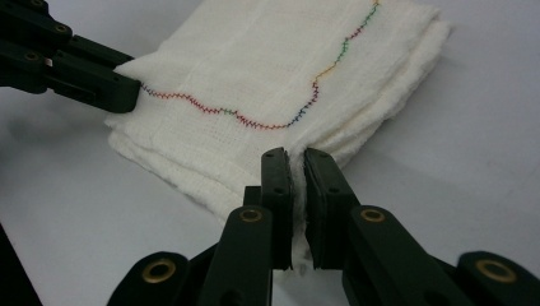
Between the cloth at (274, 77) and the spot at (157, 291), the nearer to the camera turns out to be the spot at (157, 291).
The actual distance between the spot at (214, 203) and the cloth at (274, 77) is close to 0.062 m.
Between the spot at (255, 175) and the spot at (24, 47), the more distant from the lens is the spot at (24, 47).
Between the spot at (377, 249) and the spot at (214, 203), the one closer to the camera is the spot at (377, 249).
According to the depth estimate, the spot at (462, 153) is 0.113 m from the camera.
